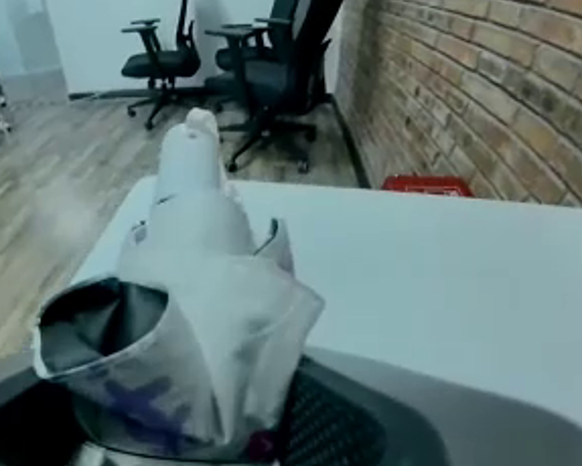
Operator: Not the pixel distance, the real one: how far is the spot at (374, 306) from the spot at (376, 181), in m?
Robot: 1.282
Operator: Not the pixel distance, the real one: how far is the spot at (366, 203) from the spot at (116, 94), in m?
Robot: 2.909
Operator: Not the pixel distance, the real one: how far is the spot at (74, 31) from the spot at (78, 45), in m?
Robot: 0.139
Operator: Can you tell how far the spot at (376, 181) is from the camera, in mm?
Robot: 1414
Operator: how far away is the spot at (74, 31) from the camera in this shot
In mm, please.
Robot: 1859
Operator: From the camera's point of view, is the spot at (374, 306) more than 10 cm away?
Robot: yes
